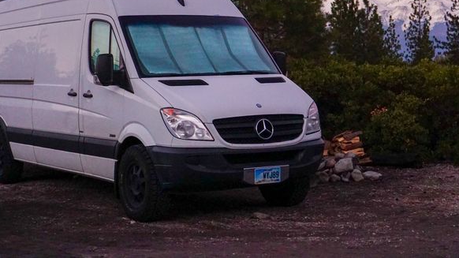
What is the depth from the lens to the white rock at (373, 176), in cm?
1235.2
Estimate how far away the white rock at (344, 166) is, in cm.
1239.1
